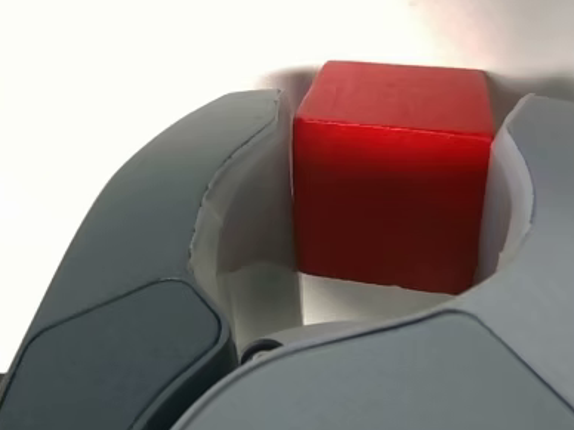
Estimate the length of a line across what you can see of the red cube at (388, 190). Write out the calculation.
True span: about 5.3 cm
Edge pixels: (382, 284), (398, 66)
Apparent span = sqrt((398 - 382)^2 + (284 - 66)^2) = 219 px
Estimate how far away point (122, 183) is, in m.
0.10
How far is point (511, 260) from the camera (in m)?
0.07
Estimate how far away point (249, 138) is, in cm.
10.3
